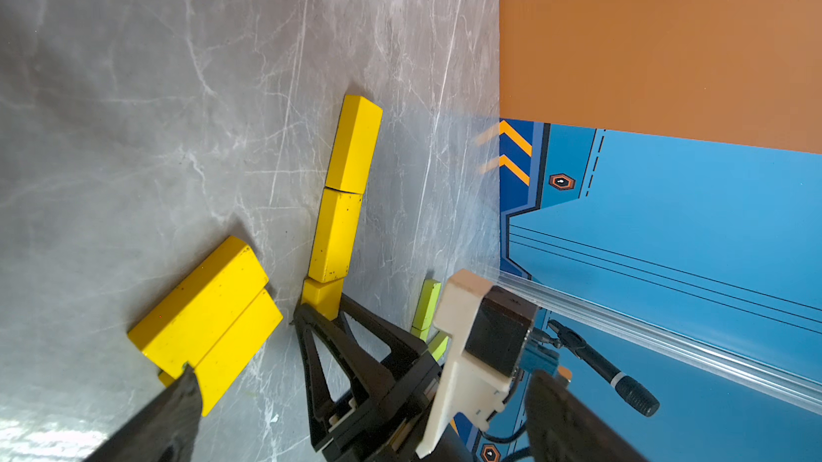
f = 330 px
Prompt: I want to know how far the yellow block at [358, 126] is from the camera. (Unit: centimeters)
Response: 22.3 cm

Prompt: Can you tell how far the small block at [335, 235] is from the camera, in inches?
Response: 9.0 in

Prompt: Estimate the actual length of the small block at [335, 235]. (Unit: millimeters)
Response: 59 mm

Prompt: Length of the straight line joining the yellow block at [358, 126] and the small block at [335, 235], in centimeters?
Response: 7.1 cm

